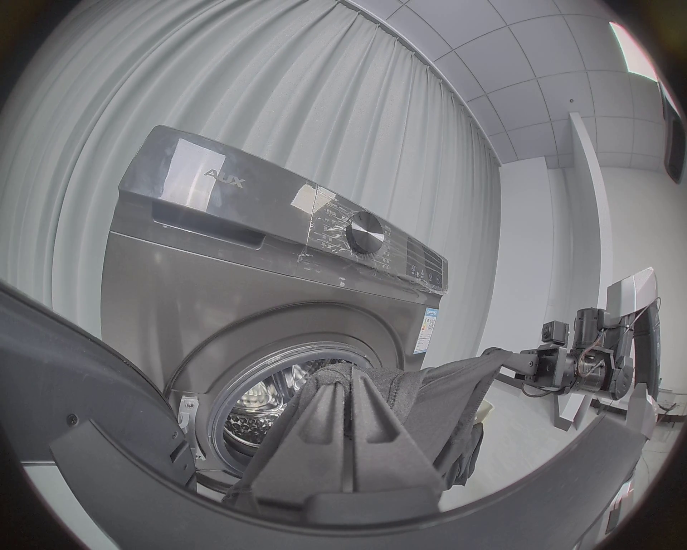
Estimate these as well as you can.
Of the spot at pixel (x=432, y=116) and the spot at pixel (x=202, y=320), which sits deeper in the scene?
spot at pixel (x=432, y=116)

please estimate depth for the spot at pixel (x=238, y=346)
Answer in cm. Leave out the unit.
19.6

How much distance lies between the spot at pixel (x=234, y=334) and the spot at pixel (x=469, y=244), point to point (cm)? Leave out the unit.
183.1

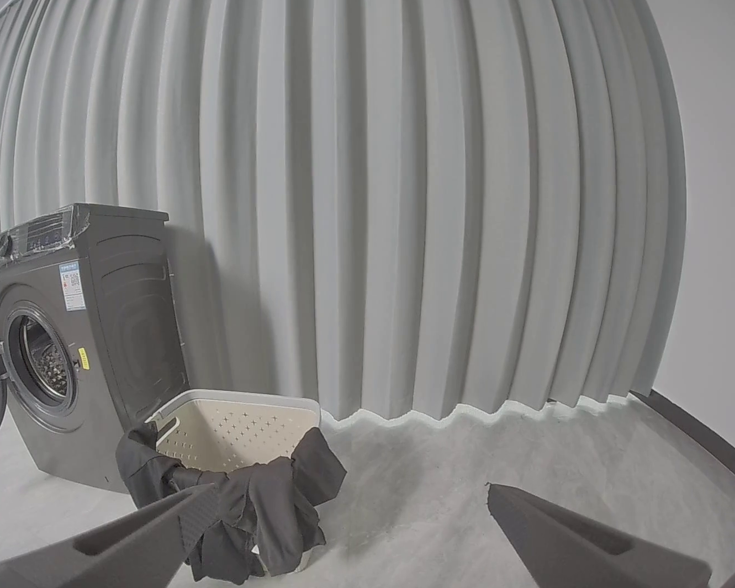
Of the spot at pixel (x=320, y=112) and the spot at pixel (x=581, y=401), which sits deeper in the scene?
spot at pixel (x=581, y=401)

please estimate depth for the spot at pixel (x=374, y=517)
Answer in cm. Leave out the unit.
62.8

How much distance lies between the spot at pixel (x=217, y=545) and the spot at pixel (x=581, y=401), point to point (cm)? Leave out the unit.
156.0

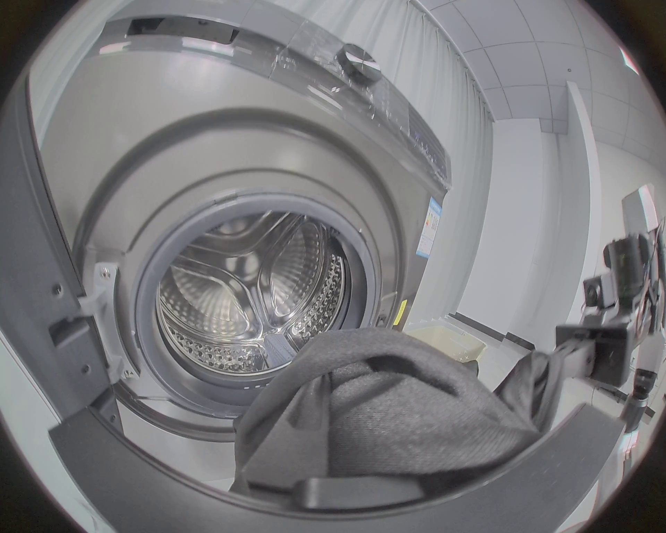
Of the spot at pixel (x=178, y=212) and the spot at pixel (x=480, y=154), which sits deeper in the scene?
spot at pixel (x=480, y=154)

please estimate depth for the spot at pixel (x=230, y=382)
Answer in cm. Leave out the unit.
24.3

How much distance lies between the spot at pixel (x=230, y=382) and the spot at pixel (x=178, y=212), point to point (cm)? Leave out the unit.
27.5

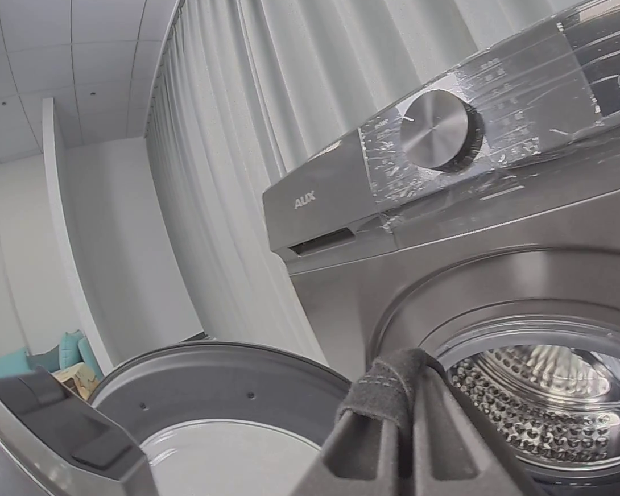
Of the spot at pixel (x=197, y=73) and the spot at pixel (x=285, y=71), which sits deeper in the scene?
spot at pixel (x=197, y=73)

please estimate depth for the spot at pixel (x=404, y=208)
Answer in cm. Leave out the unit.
23.9

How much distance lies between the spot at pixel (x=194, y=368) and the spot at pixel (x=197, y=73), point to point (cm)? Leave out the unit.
217.9

